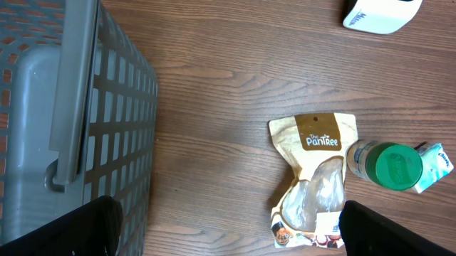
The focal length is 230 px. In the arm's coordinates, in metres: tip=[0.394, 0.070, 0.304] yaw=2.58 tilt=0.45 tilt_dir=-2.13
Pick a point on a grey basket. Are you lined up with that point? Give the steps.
Grey basket: pixel (80, 87)
Going straight down, the gripper lands at: (228, 146)
Gap right in the picture: about -0.085 m
Gap up in the picture: about 0.056 m
Picture right, in the arm's axes = (cos(yaw), sin(yaw)) = (cos(2.58), sin(2.58)) = (-0.846, 0.533)
Picture up, in the arm's axes = (-sin(yaw), cos(yaw)) = (-0.533, -0.846)
Move = gap right * picture right + gap up * picture up = -0.085 * (-0.846, 0.533) + 0.056 * (-0.533, -0.846) = (0.042, -0.093) m
Target = tip + move = (0.394, 0.070) + (0.042, -0.093) = (0.436, -0.023) m
Distance to move = sqrt(0.042^2 + (-0.093)^2) = 0.102 m
Lined up (within 0.02 m)? 0.102 >= 0.02, so no
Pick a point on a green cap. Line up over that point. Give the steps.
Green cap: pixel (395, 162)
Going straight down, the gripper lands at: (228, 146)
Gap right in the picture: about 0.234 m
Gap up in the picture: about -0.013 m
Picture right, in the arm's axes = (cos(yaw), sin(yaw)) = (cos(2.58), sin(2.58)) = (-0.846, 0.533)
Picture up, in the arm's axes = (-sin(yaw), cos(yaw)) = (-0.533, -0.846)
Move = gap right * picture right + gap up * picture up = 0.234 * (-0.846, 0.533) + (-0.013) * (-0.533, -0.846) = (-0.191, 0.136) m
Target = tip + move = (0.394, 0.070) + (-0.191, 0.136) = (0.203, 0.206) m
Distance to move = sqrt((-0.191)^2 + 0.136^2) = 0.234 m
Lined up before moving (within 0.02 m)? 0.234 >= 0.02, so no
